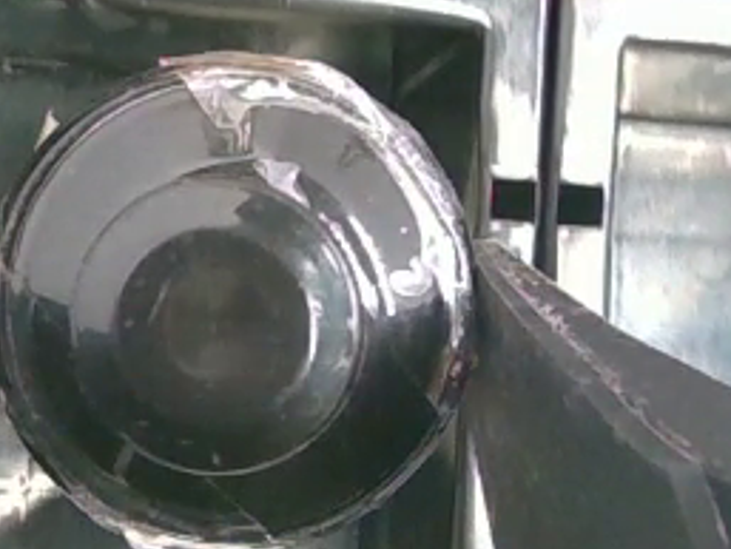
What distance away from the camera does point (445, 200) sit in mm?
134

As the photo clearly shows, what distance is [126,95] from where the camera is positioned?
12.8cm

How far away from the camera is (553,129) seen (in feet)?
0.543

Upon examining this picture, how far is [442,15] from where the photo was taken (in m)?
0.163

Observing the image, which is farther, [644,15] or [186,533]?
[644,15]

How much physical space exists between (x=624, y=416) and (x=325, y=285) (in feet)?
0.132

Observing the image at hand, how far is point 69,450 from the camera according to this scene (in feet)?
0.420

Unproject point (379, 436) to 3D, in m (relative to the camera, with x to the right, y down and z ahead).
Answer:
(0.001, 0.018, 0.131)

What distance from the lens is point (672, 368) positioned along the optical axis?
0.343 feet

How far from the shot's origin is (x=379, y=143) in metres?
0.130

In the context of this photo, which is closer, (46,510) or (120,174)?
(120,174)

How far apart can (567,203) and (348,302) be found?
0.053m

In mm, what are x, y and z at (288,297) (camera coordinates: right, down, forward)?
(-8, 2, 121)

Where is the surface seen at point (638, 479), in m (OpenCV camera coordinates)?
(0.020, 0.015, 0.087)

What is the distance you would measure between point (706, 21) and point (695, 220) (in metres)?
0.087

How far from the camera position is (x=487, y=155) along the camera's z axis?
0.164 metres

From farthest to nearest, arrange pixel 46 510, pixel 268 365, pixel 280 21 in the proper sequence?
pixel 46 510
pixel 280 21
pixel 268 365

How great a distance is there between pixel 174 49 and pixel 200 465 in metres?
0.094

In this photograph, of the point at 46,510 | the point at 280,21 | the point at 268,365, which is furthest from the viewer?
the point at 46,510

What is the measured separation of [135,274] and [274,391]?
0.78 inches

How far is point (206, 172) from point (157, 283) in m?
0.013

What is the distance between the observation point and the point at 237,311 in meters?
0.121

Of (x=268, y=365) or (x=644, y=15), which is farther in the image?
(x=644, y=15)
